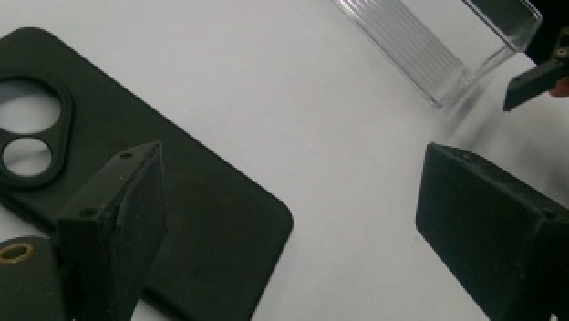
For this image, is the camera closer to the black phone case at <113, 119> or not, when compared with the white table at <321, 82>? yes
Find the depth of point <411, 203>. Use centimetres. 26.9 cm
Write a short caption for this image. Gripper above a phone case
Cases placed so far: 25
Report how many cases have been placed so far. 25 cases
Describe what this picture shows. A dark phone case lies on a white surface between and beneath two black gripper fingers, with a clear plastic object and part of another dark device near the top right.
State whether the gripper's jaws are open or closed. The jaws are open.
